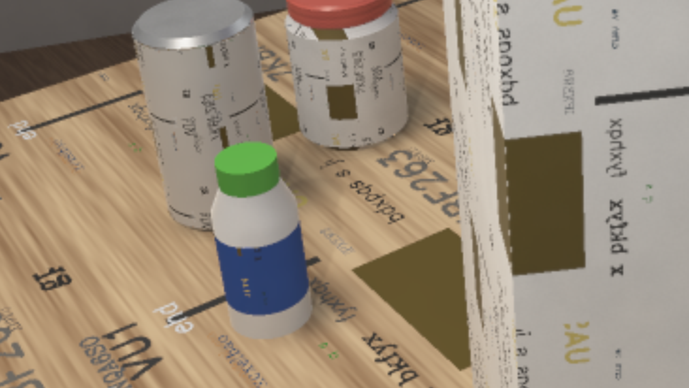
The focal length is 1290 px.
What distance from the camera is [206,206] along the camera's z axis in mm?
729

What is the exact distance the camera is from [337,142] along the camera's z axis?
795 mm

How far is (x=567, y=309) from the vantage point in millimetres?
347

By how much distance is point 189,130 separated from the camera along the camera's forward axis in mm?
704

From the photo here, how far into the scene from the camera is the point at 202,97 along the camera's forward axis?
69.3 centimetres

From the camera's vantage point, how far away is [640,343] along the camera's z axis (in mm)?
353

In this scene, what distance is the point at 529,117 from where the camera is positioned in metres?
0.32
